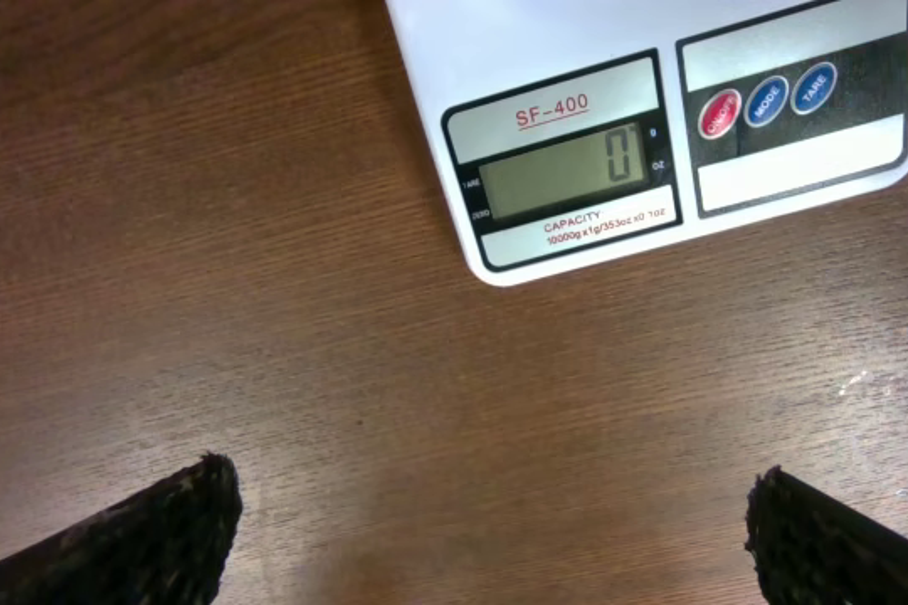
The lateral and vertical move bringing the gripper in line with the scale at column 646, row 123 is 4.5cm right and 4.8cm up.
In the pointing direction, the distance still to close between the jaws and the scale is 10.7cm.
